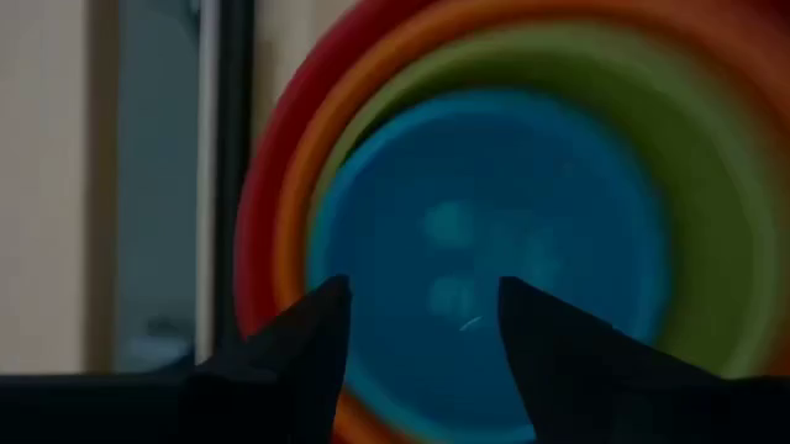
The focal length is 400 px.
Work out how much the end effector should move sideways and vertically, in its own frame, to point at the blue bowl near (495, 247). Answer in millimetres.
38 mm right / 23 mm down
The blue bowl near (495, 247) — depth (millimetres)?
200 mm
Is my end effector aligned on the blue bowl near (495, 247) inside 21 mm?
no
